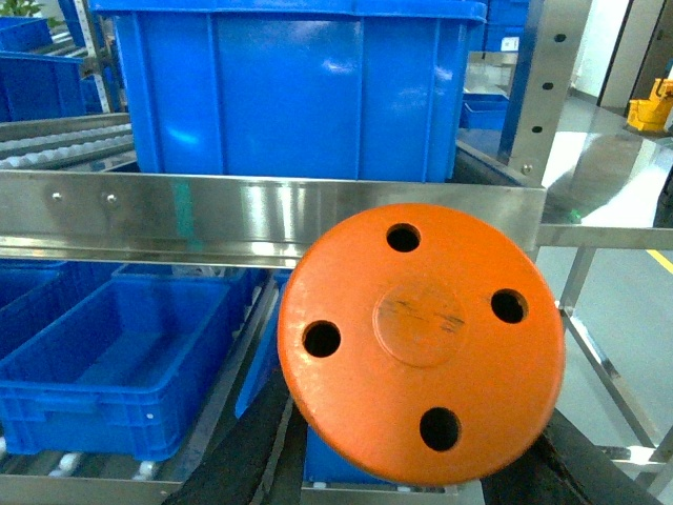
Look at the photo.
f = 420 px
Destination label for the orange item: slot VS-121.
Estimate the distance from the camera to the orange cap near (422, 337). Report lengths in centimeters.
6.4
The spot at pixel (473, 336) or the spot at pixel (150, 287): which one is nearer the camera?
spot at pixel (473, 336)
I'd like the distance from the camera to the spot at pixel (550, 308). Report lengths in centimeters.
6.7
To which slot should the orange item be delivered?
The orange item should be delivered to slot VS-121.
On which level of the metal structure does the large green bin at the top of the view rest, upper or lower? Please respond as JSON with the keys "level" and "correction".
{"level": "upper", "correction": "The large bin is blue, not green."}
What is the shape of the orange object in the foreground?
Round and disc-like
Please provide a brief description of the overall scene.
A round orange object with four dark holes is in the foreground, in front of the dark fingers of a gripper. Behind it is a two-level metal conveyor structure holding blue plastic bins, with a light-coloured floor visible to the right.
